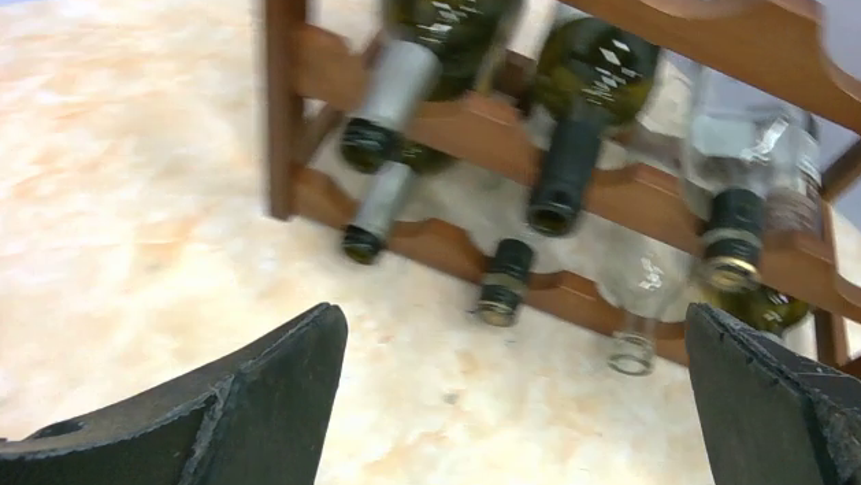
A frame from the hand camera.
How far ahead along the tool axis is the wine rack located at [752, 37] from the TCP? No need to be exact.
It's 0.13 m.
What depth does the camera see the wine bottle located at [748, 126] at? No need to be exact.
Estimated at 0.34 m.
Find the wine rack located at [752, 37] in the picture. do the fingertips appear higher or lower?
In the picture, the fingertips appear lower than the wine rack located at [752, 37].
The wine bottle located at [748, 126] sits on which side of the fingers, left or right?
For the wine bottle located at [748, 126], it's right.
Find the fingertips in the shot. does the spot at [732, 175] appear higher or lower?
In the shot, the spot at [732, 175] appears higher than the fingertips.
